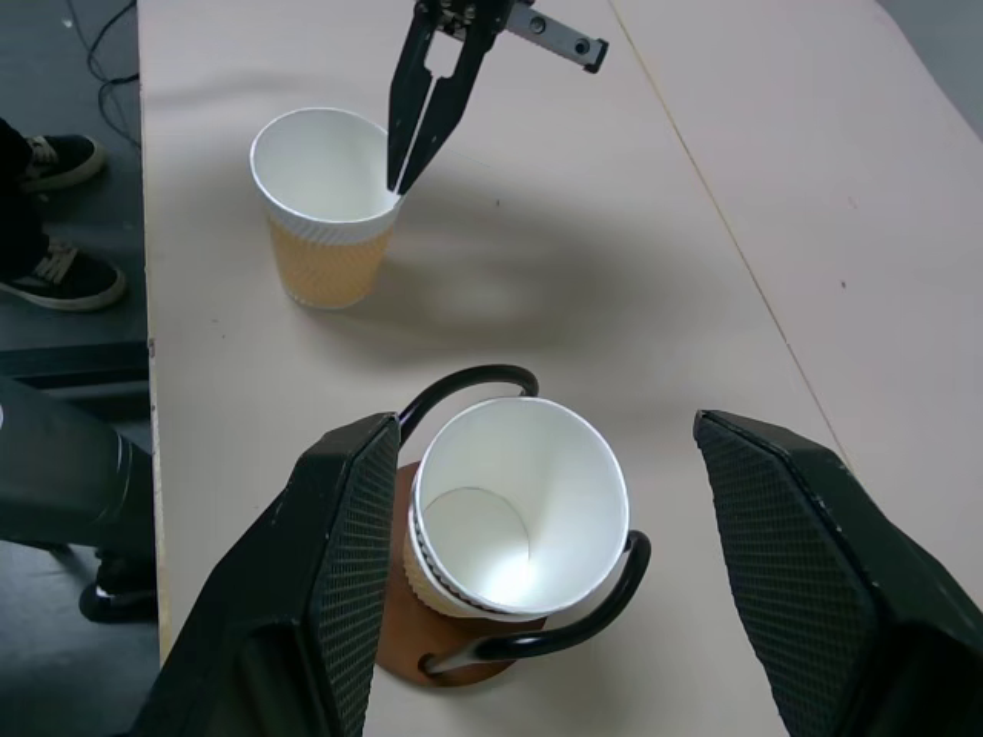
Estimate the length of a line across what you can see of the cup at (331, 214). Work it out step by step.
Physical span ≈ 10.3 cm
Endpoints: (309, 107), (351, 304)
Span in the image = √((351 − 309)² + (304 − 107)²) = 201 px
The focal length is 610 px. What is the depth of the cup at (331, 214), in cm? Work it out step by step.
Distance from the camera = focal length × physical span ÷ span in the image = 610 × 10.3 ÷ 201 = 31.3 cm
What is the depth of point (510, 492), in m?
0.29
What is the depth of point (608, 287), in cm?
40.6
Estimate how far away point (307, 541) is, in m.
0.07
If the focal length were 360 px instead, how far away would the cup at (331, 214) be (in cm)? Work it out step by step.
Distance from the camera = focal length × physical span ÷ span in the image = 360 × 10.3 ÷ 201 = 18.4 cm
